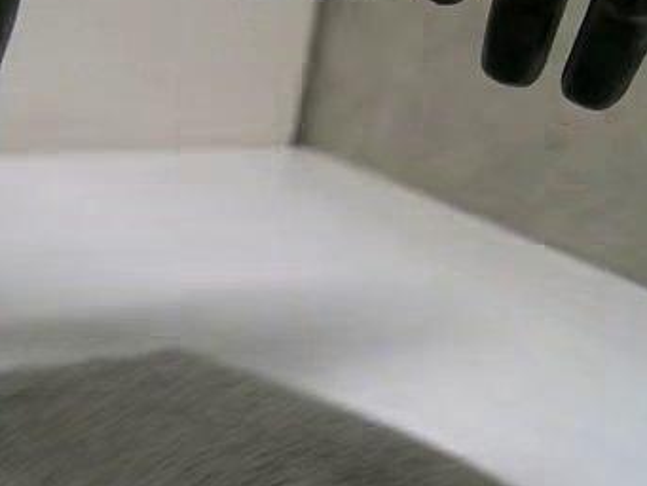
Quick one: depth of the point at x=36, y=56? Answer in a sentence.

From where the picture was taken, the point at x=36, y=56 is about 29.6 inches away.

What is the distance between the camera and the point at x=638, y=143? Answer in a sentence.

From the look of it, the point at x=638, y=143 is 27.4 inches from the camera.

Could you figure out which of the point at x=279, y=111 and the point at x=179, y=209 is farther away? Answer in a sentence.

Looking at the point at x=279, y=111 and the point at x=179, y=209, the one further back is the point at x=279, y=111.

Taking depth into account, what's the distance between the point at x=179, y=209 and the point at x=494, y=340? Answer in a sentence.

The Euclidean distance from the point at x=179, y=209 to the point at x=494, y=340 measures 12.1 inches.

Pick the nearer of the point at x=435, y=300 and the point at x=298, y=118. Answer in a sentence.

Of the point at x=435, y=300 and the point at x=298, y=118, nearest the camera position is the point at x=435, y=300.

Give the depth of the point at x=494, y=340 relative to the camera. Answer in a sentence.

Seen from the camera, the point at x=494, y=340 lies at a depth of 20.5 inches.

